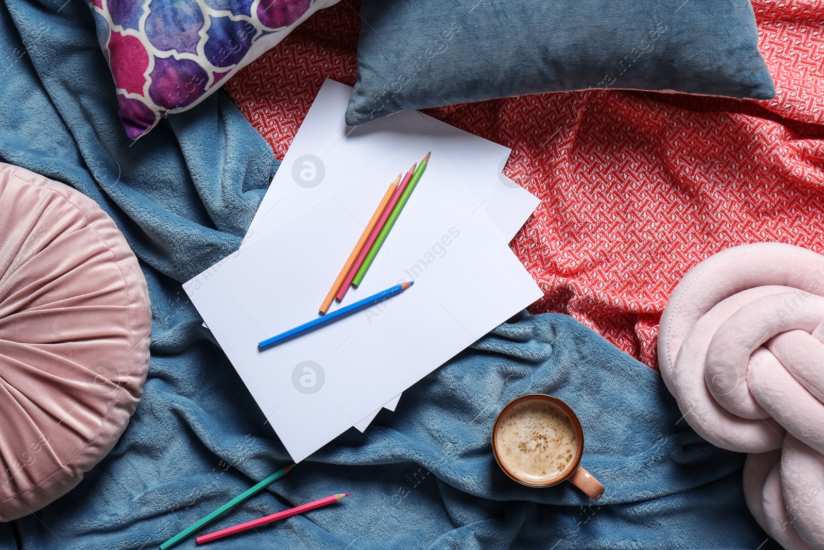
Could you tell me the width of the copper colored cup at (573, 465)? No need to be exact.
Answer:
The copper colored cup at (573, 465): about 8 cm.
To pick up the white sheet of paper at (374, 332), how wide is it across? No need to be exact.
Answer:
Looks like 20 cm.
Jaw opening for the cup of coffee at (542, 444)? No need to be exact.
Answer:
Looks like 9 cm.
What length does the pink colored pencil at (271, 518) have? No need to be exact.
Answer:
It's 16 cm long.
